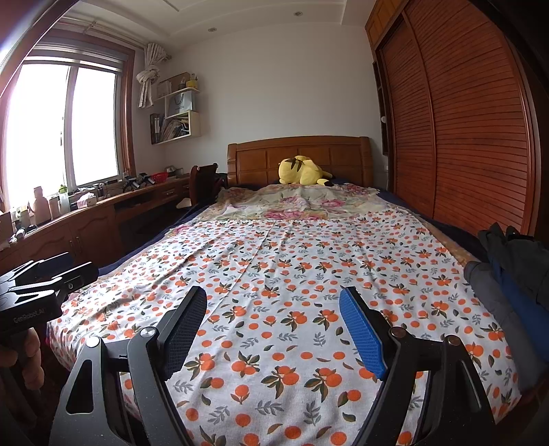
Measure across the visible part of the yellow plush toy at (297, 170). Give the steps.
Physical size ≈ 38.7 cm
Endpoints: (278, 170), (323, 170)
Apparent size = 323 - 278 = 45 px
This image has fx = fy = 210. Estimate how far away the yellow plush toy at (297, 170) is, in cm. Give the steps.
Depth = focal length * physical size / apparent size = 210 * 38.7 / 45 = 180.6 cm
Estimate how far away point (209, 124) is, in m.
2.04
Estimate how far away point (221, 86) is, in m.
1.88
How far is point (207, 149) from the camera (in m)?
2.14
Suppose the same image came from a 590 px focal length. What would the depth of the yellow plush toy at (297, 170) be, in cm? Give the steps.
Depth = focal length * physical size / apparent size = 590 * 38.7 / 45 = 507.4 cm
